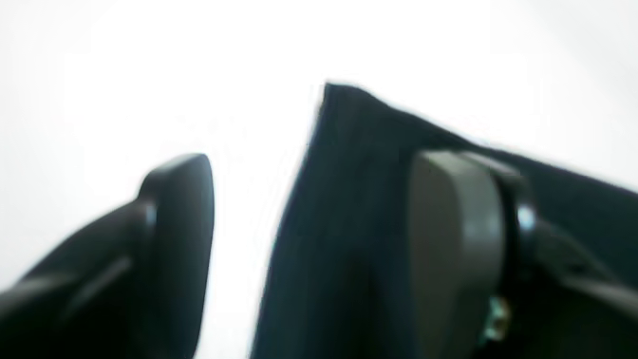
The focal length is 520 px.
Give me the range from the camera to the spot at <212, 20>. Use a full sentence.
Measured from the camera, the spot at <212, 20> is 19.9 cm away.
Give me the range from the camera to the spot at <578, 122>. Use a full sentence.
Measured from the camera, the spot at <578, 122> is 20.9 cm away.
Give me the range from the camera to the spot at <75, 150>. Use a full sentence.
Measured from the camera, the spot at <75, 150> is 17.4 cm away.
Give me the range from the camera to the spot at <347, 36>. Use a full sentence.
Measured from the camera, the spot at <347, 36> is 20.5 cm away.
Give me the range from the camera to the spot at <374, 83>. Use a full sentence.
Measured from the camera, the spot at <374, 83> is 19.9 cm away.
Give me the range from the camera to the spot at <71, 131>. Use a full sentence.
Measured from the camera, the spot at <71, 131> is 17.5 cm away.
